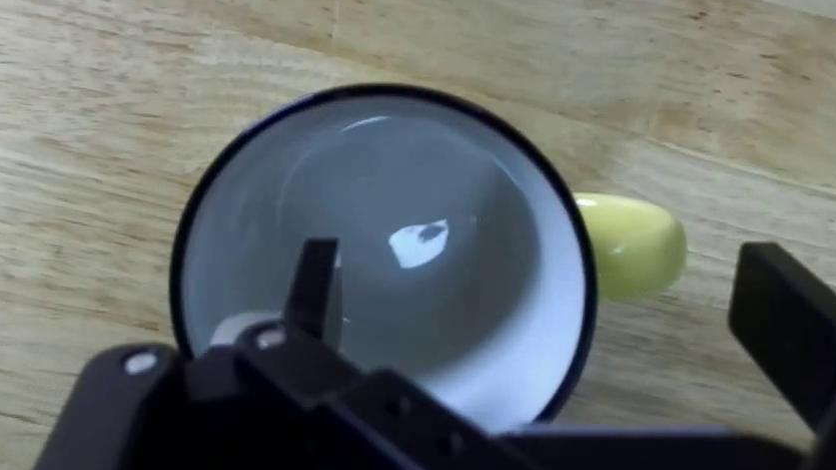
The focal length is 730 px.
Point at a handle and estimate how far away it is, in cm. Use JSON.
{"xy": [632, 245], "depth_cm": 19.5}
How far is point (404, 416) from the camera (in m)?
0.090
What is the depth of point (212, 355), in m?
0.118
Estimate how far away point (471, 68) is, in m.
0.241
